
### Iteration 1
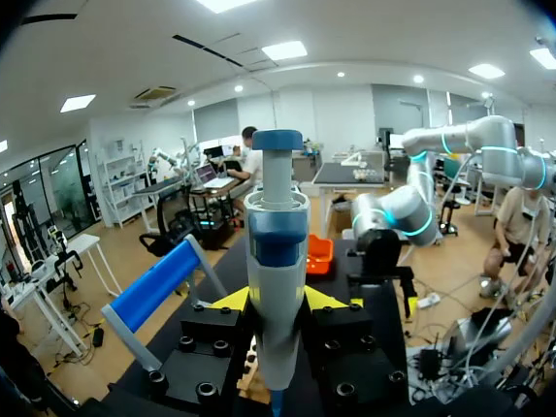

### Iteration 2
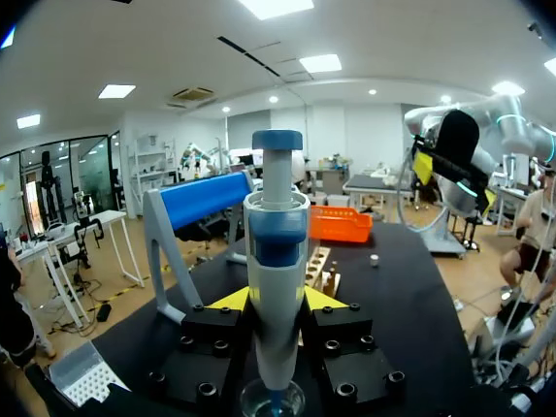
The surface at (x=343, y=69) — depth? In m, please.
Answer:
2.93
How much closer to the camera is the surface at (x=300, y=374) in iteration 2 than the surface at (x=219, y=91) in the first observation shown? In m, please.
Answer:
4.04

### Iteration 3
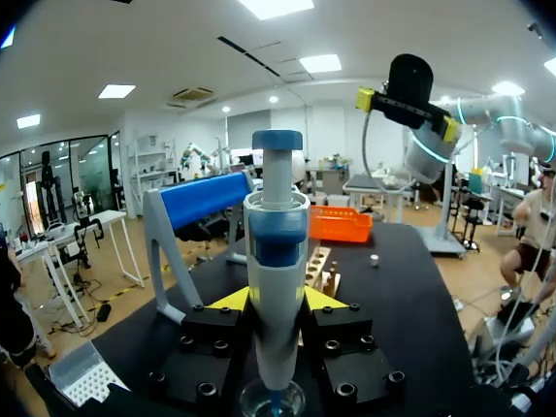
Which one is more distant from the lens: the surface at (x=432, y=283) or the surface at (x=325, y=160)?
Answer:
surface at (x=325, y=160)
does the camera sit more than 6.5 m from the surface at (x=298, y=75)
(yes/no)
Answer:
No.
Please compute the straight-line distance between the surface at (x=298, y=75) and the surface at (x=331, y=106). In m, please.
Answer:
1.86
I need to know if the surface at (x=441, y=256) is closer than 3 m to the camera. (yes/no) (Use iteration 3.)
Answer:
Yes.
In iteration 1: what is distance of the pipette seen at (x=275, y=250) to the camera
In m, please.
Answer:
0.07

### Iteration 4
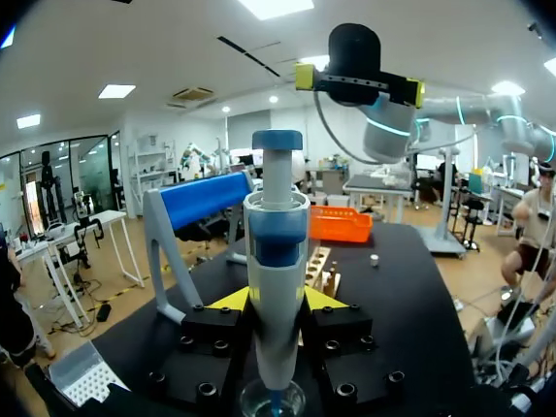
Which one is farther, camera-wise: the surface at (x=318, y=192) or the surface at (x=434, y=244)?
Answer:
surface at (x=318, y=192)
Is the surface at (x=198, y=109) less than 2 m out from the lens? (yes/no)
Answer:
No.
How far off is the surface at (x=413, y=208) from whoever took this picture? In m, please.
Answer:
3.71
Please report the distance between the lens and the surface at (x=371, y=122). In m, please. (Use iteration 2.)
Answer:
4.71
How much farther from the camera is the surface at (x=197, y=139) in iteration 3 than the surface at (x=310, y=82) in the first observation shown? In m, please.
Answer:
1.12

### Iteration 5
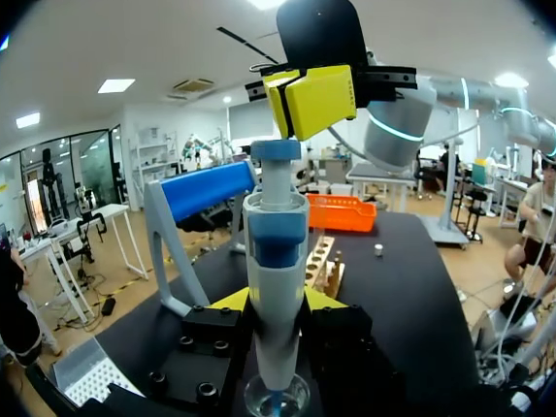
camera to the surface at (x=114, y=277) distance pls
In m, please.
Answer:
1.59
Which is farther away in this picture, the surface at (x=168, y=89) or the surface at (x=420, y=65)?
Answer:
surface at (x=168, y=89)

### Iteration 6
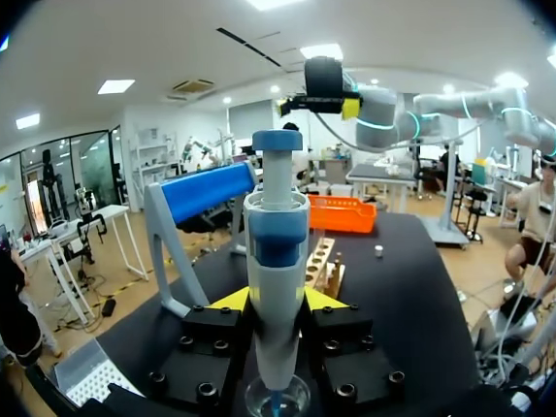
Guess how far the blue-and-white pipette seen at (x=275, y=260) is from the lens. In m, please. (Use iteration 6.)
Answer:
0.08
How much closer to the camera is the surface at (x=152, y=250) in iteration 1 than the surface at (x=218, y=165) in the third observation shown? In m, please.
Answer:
1.55
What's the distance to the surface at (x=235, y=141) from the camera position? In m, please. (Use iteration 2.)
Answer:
6.42
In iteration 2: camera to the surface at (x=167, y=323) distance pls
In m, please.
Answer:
0.34
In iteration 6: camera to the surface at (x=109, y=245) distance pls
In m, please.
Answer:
2.35
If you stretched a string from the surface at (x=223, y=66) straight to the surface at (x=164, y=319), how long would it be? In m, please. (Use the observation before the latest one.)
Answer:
3.84
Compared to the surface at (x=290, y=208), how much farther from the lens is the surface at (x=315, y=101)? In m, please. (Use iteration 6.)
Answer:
0.23
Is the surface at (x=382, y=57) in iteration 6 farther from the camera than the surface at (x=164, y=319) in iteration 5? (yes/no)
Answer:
Yes.
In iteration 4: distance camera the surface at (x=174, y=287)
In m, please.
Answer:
0.46
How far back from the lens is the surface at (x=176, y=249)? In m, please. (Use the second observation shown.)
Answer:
0.29
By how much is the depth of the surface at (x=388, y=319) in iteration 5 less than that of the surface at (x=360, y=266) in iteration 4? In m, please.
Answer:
0.23
